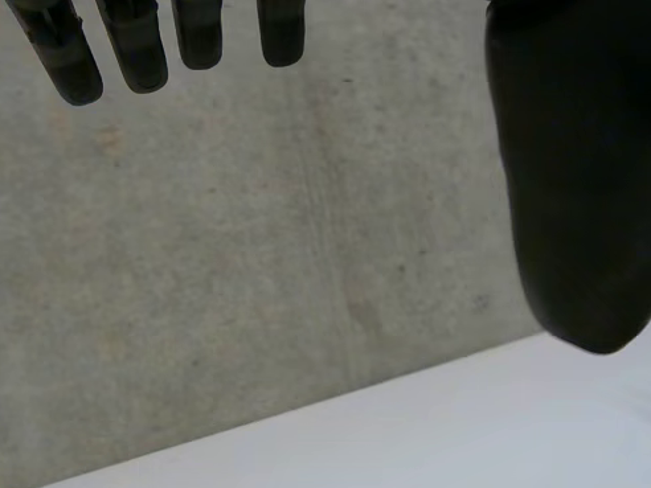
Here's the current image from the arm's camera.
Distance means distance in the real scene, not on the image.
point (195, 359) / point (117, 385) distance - 0.103m.
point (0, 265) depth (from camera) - 0.609m.
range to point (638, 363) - 0.682m.
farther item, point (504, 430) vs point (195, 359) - Point (195, 359).
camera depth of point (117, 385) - 0.653m.
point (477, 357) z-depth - 0.769m.
